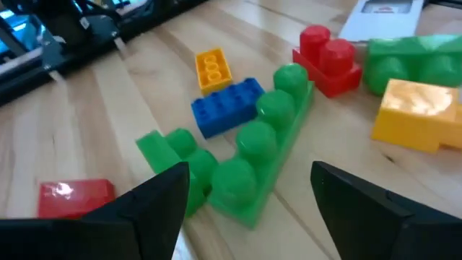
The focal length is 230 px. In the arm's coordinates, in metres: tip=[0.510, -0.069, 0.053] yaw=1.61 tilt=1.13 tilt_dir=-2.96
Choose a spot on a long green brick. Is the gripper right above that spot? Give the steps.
Long green brick: at (263, 154)
Spot straight below the gripper: (274, 221)
Offset right in the image ≈ 0.002 m
Offset up in the image ≈ 0.032 m
Image right, in the arm's axes = (cos(yaw), sin(yaw)) = (cos(1.61), sin(1.61)) = (-0.039, 0.999)
Image up, in the arm's axes = (-sin(yaw), cos(yaw)) = (-0.999, -0.039)
Move = offset right × image right + offset up × image up = 0.002 × (-0.039, 0.999) + 0.032 × (-0.999, -0.039) = (-0.032, 0.001) m
Target = tip + move = (0.510, -0.069) + (-0.032, 0.001) = (0.478, -0.068) m
Distance to move = √((-0.032)² + 0.001²) = 0.032 m
Lined up (within 0.02 m)? 0.032 ≥ 0.02, so no
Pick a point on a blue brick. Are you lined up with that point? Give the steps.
Blue brick: at (225, 107)
Spot straight below the gripper: (274, 221)
Offset right in the image ≈ -0.026 m
Offset up in the image ≈ 0.087 m
Image right, in the arm's axes = (cos(yaw), sin(yaw)) = (cos(1.61), sin(1.61)) = (-0.039, 0.999)
Image up, in the arm's axes = (-sin(yaw), cos(yaw)) = (-0.999, -0.039)
Move = offset right × image right + offset up × image up = -0.026 × (-0.039, 0.999) + 0.087 × (-0.999, -0.039) = (-0.086, -0.029) m
Target = tip + move = (0.510, -0.069) + (-0.086, -0.029) = (0.424, -0.098) m
Distance to move = √((-0.086)² + (-0.029)²) = 0.091 m
Lined up (within 0.02 m)? 0.091 ≥ 0.02, so no
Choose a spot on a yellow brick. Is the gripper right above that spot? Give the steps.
Yellow brick: at (415, 111)
Spot straight below the gripper: (274, 221)
Offset right in the image ≈ 0.097 m
Offset up in the image ≈ 0.045 m
Image right, in the arm's axes = (cos(yaw), sin(yaw)) = (cos(1.61), sin(1.61)) = (-0.039, 0.999)
Image up, in the arm's axes = (-sin(yaw), cos(yaw)) = (-0.999, -0.039)
Move = offset right × image right + offset up × image up = 0.097 × (-0.039, 0.999) + 0.045 × (-0.999, -0.039) = (-0.049, 0.095) m
Target = tip + move = (0.510, -0.069) + (-0.049, 0.095) = (0.461, 0.026) m
Distance to move = √((-0.049)² + 0.095²) = 0.107 m
Lined up (within 0.02 m)? 0.107 ≥ 0.02, so no
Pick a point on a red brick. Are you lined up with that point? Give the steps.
Red brick: at (328, 55)
Spot straight below the gripper: (274, 221)
Offset right in the image ≈ 0.065 m
Offset up in the image ≈ 0.116 m
Image right, in the arm's axes = (cos(yaw), sin(yaw)) = (cos(1.61), sin(1.61)) = (-0.039, 0.999)
Image up, in the arm's axes = (-sin(yaw), cos(yaw)) = (-0.999, -0.039)
Move = offset right × image right + offset up × image up = 0.065 × (-0.039, 0.999) + 0.116 × (-0.999, -0.039) = (-0.118, 0.060) m
Target = tip + move = (0.510, -0.069) + (-0.118, 0.060) = (0.392, -0.009) m
Distance to move = √((-0.118)² + 0.060²) = 0.132 m
Lined up (within 0.02 m)? 0.132 ≥ 0.02, so no
